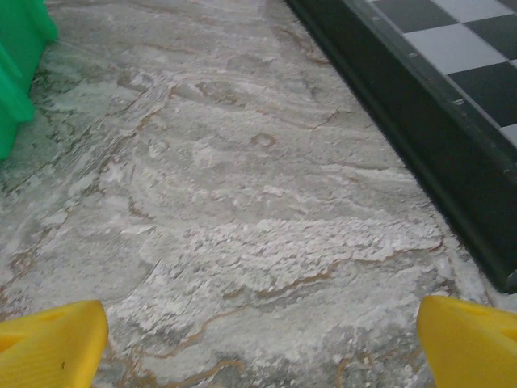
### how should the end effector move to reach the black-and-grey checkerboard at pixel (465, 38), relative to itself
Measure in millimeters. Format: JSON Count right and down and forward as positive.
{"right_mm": 118, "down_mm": -76, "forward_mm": 131}

